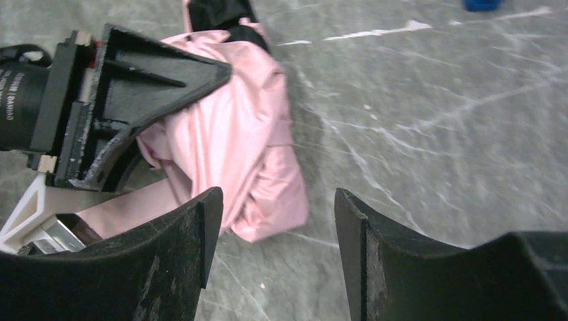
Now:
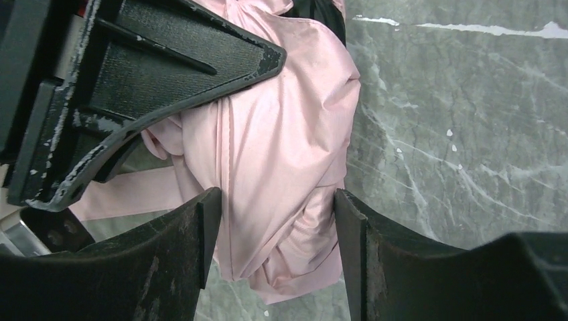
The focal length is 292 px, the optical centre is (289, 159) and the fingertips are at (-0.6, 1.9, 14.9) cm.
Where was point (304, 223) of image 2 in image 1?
[265, 173]
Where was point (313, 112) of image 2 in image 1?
[255, 95]
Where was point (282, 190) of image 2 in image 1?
[245, 151]
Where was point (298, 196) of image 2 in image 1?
[256, 152]
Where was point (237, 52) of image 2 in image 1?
[198, 70]
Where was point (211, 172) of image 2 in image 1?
[190, 152]
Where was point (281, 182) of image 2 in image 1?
[243, 145]
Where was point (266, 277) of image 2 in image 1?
[245, 221]
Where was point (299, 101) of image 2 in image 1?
[245, 92]
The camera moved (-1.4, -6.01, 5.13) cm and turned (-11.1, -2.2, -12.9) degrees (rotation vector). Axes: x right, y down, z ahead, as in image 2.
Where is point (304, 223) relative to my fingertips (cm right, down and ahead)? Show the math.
Match in image 1: (265, 173)
Lens distortion: small
With the camera's turn undone = (265, 173) rotated by (11.1, 2.2, 12.9) degrees = (280, 112)
Parallax in y = 112 - 223 = -111 px
Pixels from centre = 112 - 159 = -47 px
Depth = (focal length * move down - pixels from centre * move ahead) / parallax = (292 * (-6.01) - (-47) * 5.13) / (-111) = (-1754.92 - (-241.11)) / (-111) = -1513.81 / (-111) = 13.6 cm
Right of the camera = (x - centre x) * depth / focal length = (304 - 289) * 13.6 / 292 = 0.7 cm
Down from the camera = (y - centre y) * depth / focal length = (223 - 159) * 13.6 / 292 = 3.0 cm
Offset = (right, down, depth) - fingertips = (0.7, 3.0, 13.6) - (-0.6, 1.9, 14.9) = (1.3, 1.1, -1.3) cm
Would the fingertips close on that exact spot? yes
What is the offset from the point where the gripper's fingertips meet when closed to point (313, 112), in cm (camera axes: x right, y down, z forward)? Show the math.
Match in image 1: (255, 95)
Lens distortion: small
With the camera's turn undone = (255, 95) rotated by (11.1, 2.2, 12.9) degrees = (287, 28)
Parallax in y = 28 - 112 = -84 px
Pixels from centre = 28 - 159 = -131 px
Depth = (focal length * move down - pixels from centre * move ahead) / parallax = (292 * (-6.01) - (-131) * 5.13) / (-84) = (-1754.92 - (-672.03)) / (-84) = -1082.89 / (-84) = 12.9 cm
Right of the camera = (x - centre x) * depth / focal length = (313 - 289) * 12.9 / 292 = 1.1 cm
Down from the camera = (y - centre y) * depth / focal length = (112 - 159) * 12.9 / 292 = -2.1 cm
Offset = (right, down, depth) - fingertips = (1.1, -2.1, 12.9) - (-0.6, 1.9, 14.9) = (1.7, -4.0, -2.0) cm
Would the fingertips close on that exact spot? no
